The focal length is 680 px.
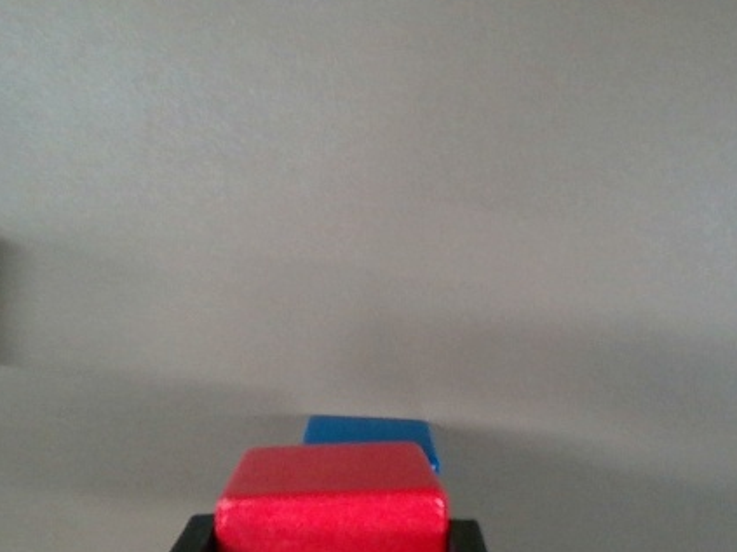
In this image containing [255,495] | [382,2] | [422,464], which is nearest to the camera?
[255,495]

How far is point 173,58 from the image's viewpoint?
27.3 cm

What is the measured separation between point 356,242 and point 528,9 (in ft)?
0.374

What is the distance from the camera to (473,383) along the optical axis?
280 millimetres

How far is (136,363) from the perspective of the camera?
28.3 cm

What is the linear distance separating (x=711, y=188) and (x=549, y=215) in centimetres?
6.7

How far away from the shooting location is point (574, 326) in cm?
27.7

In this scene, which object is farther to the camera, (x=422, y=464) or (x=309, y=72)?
(x=309, y=72)

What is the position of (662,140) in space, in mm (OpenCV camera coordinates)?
(118, -55, 270)

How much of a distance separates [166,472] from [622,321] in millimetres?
203

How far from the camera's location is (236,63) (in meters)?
0.273

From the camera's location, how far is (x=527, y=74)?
27.0cm

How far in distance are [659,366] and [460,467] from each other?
9.4cm

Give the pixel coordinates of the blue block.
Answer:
[371,434]

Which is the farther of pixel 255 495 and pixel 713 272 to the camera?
pixel 713 272

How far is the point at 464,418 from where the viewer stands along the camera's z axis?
28.1cm

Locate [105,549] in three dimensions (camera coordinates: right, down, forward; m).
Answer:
(-0.115, 0.120, 0.290)

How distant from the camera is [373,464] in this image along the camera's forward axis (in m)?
0.169
